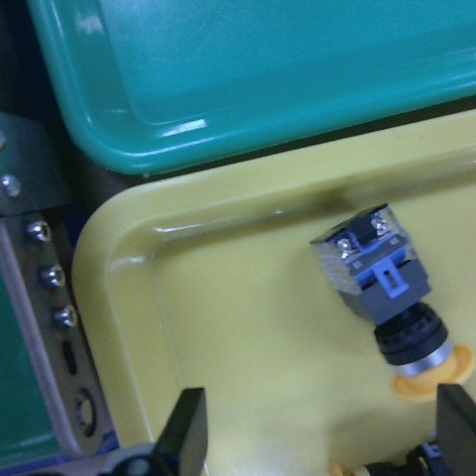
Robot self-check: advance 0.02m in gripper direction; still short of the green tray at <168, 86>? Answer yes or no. yes
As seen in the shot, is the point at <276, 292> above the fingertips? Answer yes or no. yes
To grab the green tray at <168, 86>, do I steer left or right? left
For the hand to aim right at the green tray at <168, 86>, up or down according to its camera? up
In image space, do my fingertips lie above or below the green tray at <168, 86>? below
